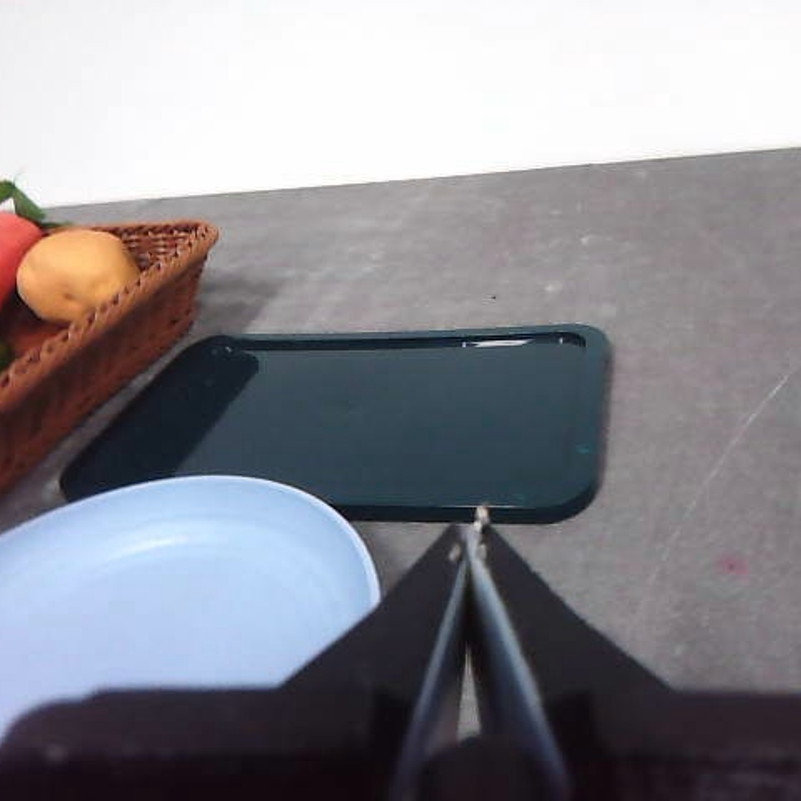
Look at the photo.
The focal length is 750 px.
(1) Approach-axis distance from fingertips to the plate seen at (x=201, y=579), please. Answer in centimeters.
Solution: 15.0cm.
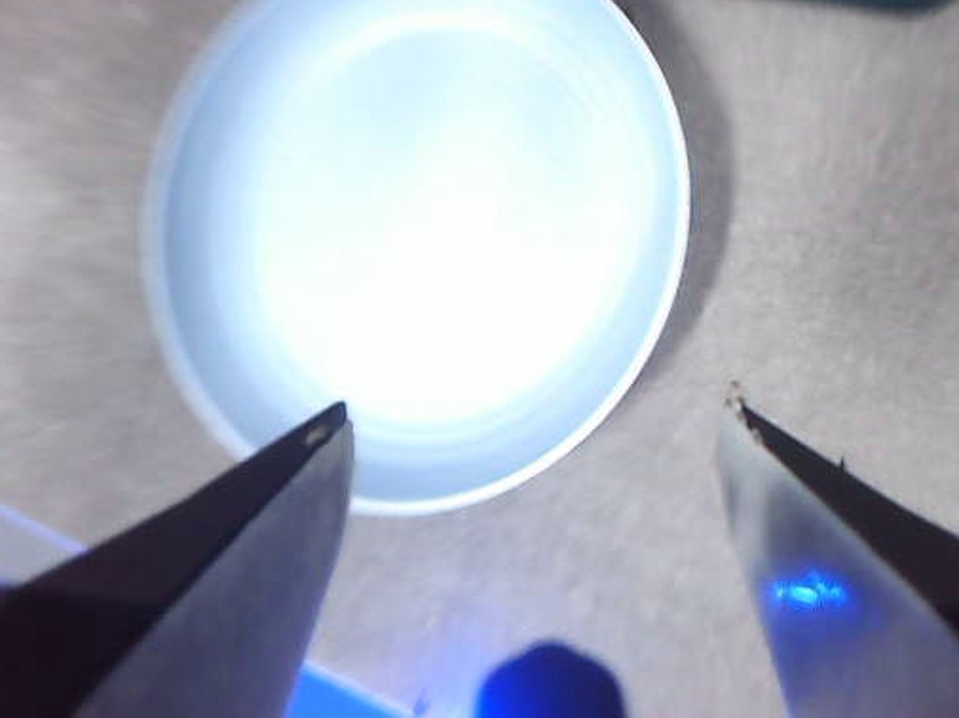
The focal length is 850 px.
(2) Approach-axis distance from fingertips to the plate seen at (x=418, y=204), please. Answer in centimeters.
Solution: 18.6cm.
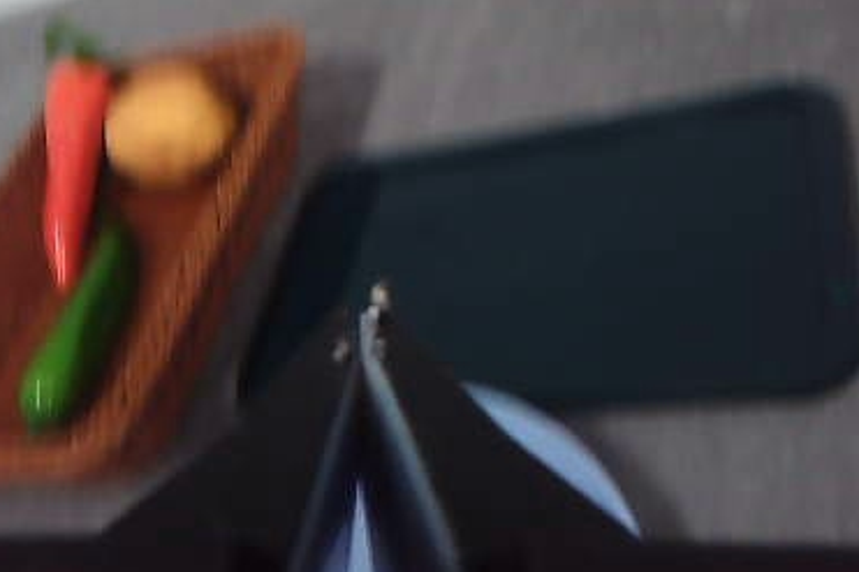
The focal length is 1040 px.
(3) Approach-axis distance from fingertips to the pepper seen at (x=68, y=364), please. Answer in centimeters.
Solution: 31.4cm.
